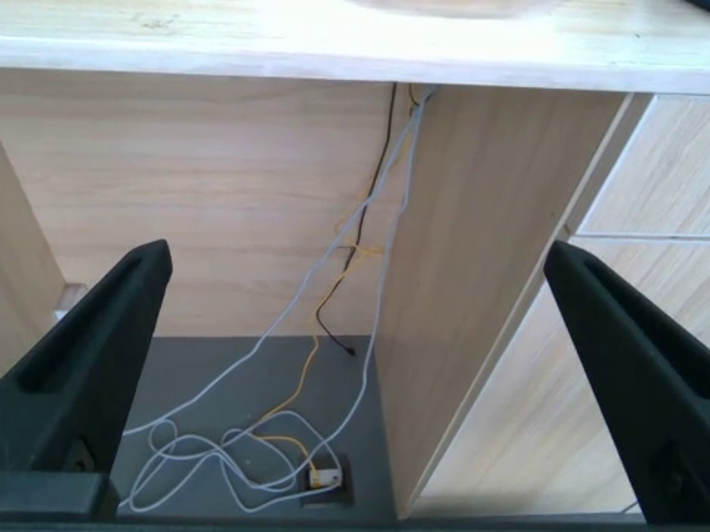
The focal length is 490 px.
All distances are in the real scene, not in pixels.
- How much distance lies between pixel 658,167 and pixel 701,306, point to point?
- Somewhere around 0.210m.
- Can you tell how far pixel 658,167 is from the camera?
- Around 0.382m.
- Tell me the distance from the viewpoint to pixel 367,139.
- 0.930m from the camera.
- Please tell me the depth of pixel 358,328 as seen from the camera.
- 1.320m or so.
